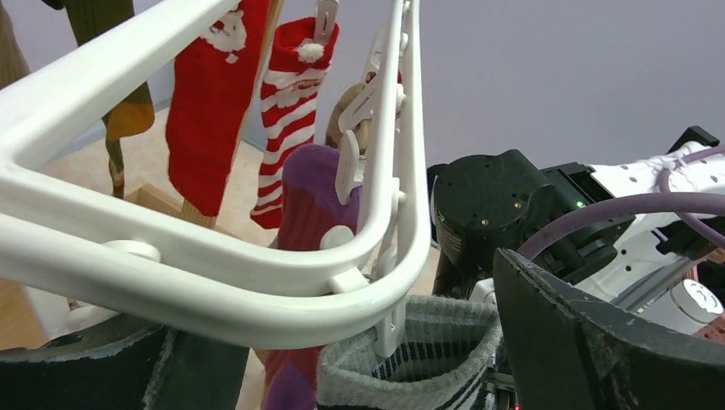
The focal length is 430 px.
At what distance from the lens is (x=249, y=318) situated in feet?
0.276

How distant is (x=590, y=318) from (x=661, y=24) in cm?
69.7

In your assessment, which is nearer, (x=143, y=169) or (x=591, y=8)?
(x=591, y=8)

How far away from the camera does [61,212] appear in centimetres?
8.6

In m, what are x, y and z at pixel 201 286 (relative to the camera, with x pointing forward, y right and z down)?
(0.084, -0.031, 0.016)

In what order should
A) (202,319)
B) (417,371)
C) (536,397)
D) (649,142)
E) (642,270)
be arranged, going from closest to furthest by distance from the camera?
(202,319) → (536,397) → (417,371) → (642,270) → (649,142)

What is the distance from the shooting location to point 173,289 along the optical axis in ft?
0.269

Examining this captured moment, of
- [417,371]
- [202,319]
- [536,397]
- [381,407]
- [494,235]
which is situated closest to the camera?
[202,319]

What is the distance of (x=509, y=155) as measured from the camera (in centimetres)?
26.3

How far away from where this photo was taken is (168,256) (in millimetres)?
88

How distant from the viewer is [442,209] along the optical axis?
0.812ft

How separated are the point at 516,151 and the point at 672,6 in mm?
520

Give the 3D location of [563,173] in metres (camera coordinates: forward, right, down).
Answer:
(0.329, 0.156, -0.024)

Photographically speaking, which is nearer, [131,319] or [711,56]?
[131,319]

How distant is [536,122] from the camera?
73.1 cm

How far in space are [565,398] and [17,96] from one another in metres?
0.143

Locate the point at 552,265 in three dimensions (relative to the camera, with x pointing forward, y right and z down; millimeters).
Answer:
(297, 133, 42)

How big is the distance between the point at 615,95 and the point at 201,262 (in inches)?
29.23

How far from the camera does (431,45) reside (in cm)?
72.4

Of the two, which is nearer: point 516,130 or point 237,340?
point 237,340

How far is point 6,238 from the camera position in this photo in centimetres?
7.9

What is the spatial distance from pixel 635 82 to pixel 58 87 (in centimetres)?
74.5

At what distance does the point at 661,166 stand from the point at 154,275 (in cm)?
42.0
